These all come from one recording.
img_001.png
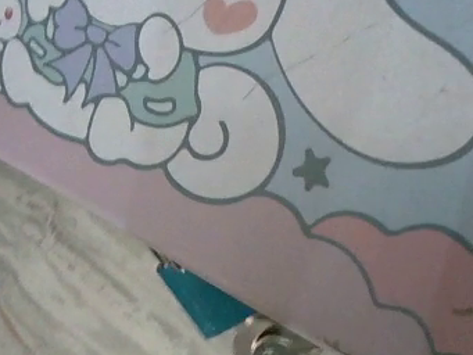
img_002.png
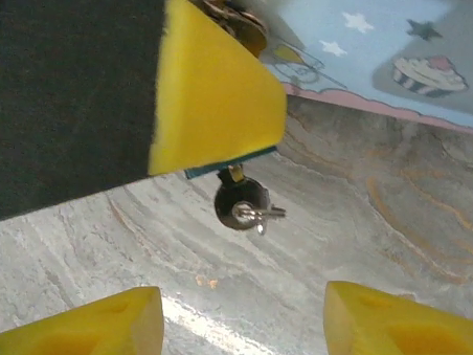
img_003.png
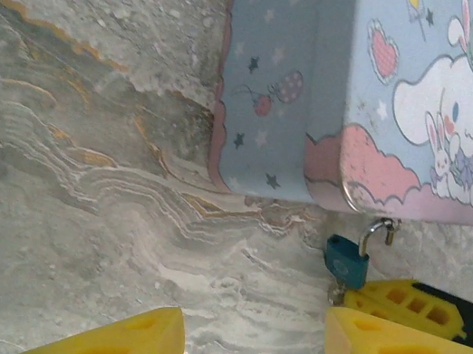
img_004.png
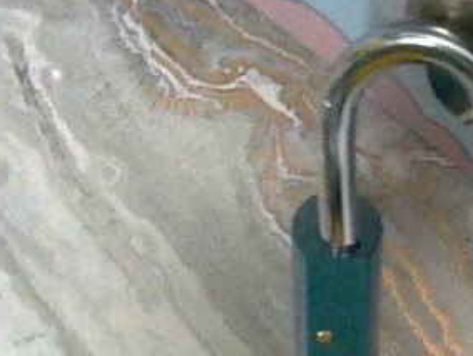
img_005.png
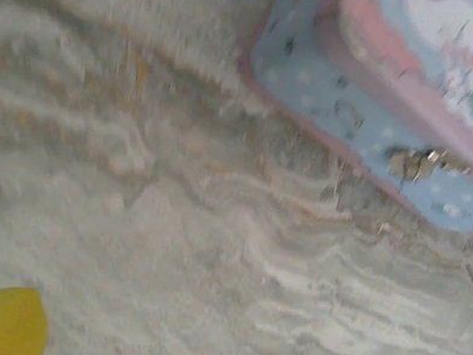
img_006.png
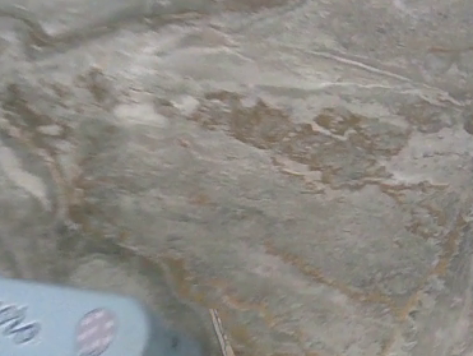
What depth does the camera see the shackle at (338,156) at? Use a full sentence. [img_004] The camera is separated from the shackle at (338,156) by 7.2 centimetres.
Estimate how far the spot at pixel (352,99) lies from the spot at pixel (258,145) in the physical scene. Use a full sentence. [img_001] Between the spot at pixel (258,145) and the spot at pixel (352,99), the distance is 1.5 centimetres.
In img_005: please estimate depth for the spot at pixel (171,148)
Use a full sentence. Relative to the camera, the spot at pixel (171,148) sits at a depth of 20.0 centimetres.
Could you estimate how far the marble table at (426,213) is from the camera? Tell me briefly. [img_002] The marble table at (426,213) sits 16.5 centimetres from the camera.
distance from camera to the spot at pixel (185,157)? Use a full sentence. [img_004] The camera is separated from the spot at pixel (185,157) by 10.3 centimetres.
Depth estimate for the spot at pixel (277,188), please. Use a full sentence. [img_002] From the lens, the spot at pixel (277,188) is about 18.8 centimetres away.
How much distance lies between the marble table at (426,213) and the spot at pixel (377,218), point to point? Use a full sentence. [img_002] The 3D distance between the marble table at (426,213) and the spot at pixel (377,218) comes to 1.9 centimetres.
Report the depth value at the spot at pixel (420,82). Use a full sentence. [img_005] Seen from the camera, the spot at pixel (420,82) lies at a depth of 17.1 centimetres.
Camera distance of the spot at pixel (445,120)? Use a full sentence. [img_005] The depth at the spot at pixel (445,120) is 17.7 centimetres.
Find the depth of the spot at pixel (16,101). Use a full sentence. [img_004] In camera coordinates, the spot at pixel (16,101) has a depth of 10.5 centimetres.
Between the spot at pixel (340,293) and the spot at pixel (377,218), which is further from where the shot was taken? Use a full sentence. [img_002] Comparing the spot at pixel (340,293) and the spot at pixel (377,218), the more distant object is the spot at pixel (377,218).
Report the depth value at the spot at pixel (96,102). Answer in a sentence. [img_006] The camera's distance to the spot at pixel (96,102) comes out to 32.4 centimetres.
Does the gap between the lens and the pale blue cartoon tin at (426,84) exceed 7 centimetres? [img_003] yes
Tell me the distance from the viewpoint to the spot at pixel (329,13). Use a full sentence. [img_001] From where the picture was taken, the spot at pixel (329,13) is about 7.2 centimetres away.
